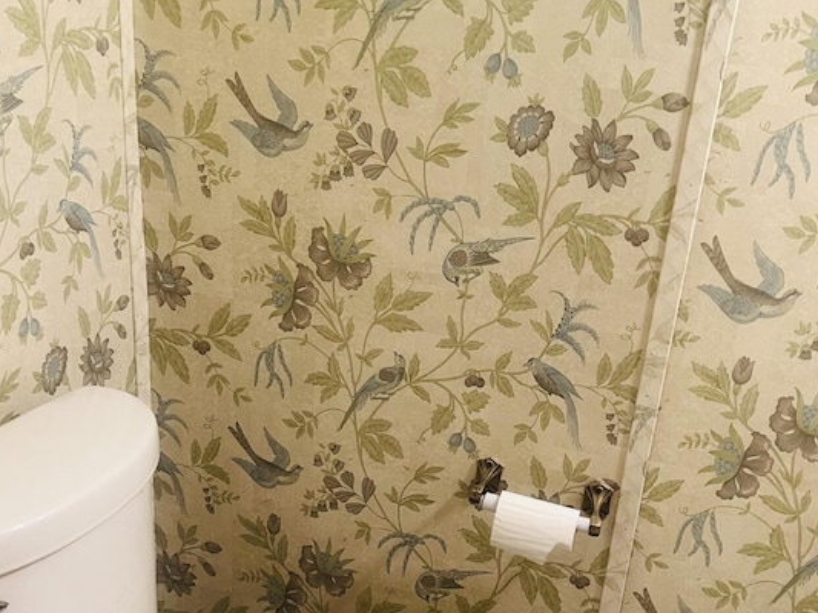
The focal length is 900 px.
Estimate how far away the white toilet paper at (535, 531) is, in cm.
111.8
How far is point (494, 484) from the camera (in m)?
1.16
